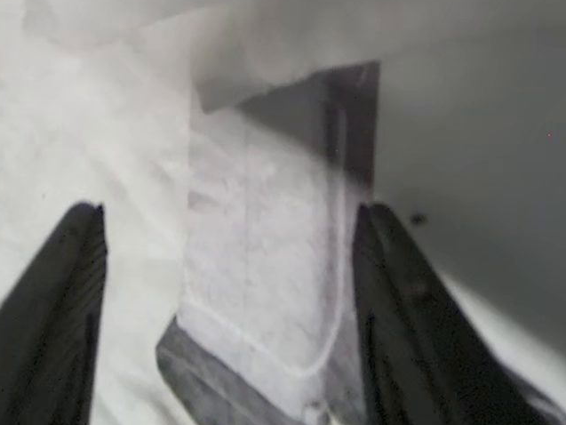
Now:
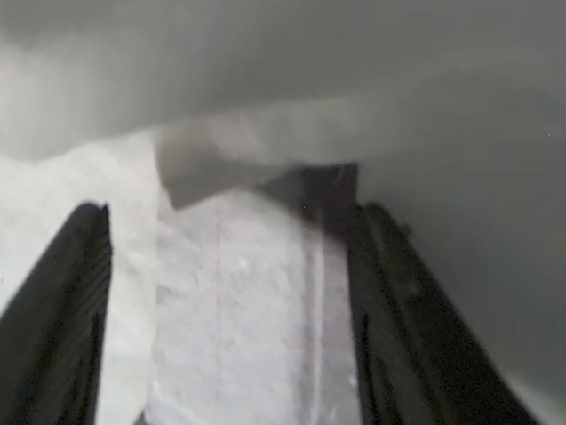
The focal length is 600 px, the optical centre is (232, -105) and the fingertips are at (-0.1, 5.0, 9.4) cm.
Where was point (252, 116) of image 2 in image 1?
[279, 11]
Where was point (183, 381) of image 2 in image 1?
[213, 285]
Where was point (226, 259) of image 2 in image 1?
[254, 164]
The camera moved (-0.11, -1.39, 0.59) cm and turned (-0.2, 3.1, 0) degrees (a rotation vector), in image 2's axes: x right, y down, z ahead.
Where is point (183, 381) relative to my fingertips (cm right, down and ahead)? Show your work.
Match in image 1: (213, 285)
Lens distortion: small
Corrected for the turn = (213, 285) rotated by (0.2, -3.1, 0) degrees = (180, 283)
Parallax in y = 283 - 381 = -98 px
Pixels from centre = 283 - (-105) = 388 px
Depth = (focal length * move down - pixels from centre * move ahead) / parallax = (600 * (-1.39) - 388 * 0.59) / (-98) = (-834 - 228.92) / (-98) = -1062.92 / (-98) = 10.8 cm
Right of the camera: about -0.9 cm
Down from the camera: about 8.2 cm
From the fingertips = (right, down, depth) - fingertips = (-0.9, 8.2, 10.8) - (-0.1, 5.0, 9.4) = (-0.8, 3.2, 1.4) cm
Would closing now pinch that exact spot? no
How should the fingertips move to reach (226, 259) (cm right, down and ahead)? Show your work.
Match in image 1: (254, 164)
Lens distortion: small
Corrected for the turn = (254, 164) rotated by (0.2, -3.1, 0) degrees = (222, 161)
Parallax in y = 161 - 259 = -98 px
Pixels from centre = 161 - (-105) = 266 px
Depth = (focal length * move down - pixels from centre * move ahead) / parallax = (600 * (-1.39) - 266 * 0.59) / (-98) = (-834 - 156.94) / (-98) = -990.94 / (-98) = 10.1 cm
Right of the camera: about -0.1 cm
Down from the camera: about 5.7 cm
From the fingertips = (right, down, depth) - fingertips = (-0.1, 5.7, 10.1) - (-0.1, 5.0, 9.4) = (0.0, 0.7, 0.7) cm
Would closing now pinch that exact spot? yes
